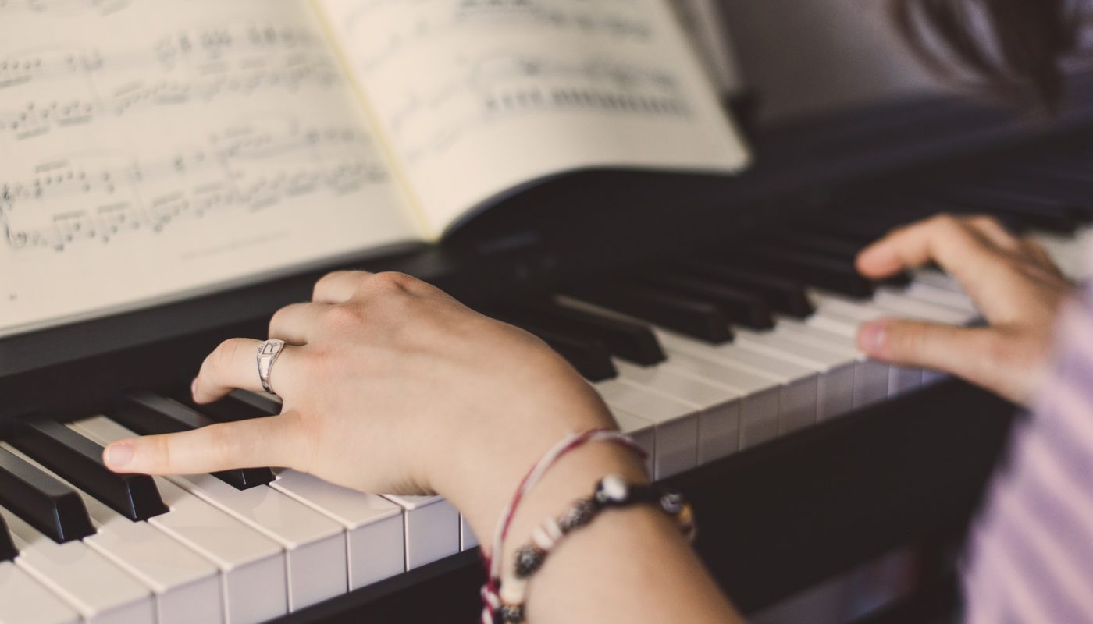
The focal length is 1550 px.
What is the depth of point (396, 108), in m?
0.654
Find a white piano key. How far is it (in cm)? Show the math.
Pixel: (287, 531)
Edge pixels: (169, 476), (347, 583)
Apparent size = √((347 - 169)² + (583 - 476)²) = 208 px
Real size ≈ 6.3 cm
Distance = focal length · real size / apparent size = 1550 · 6.3 / 208 = 46.9 cm
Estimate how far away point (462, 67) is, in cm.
66.7
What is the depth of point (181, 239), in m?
0.577
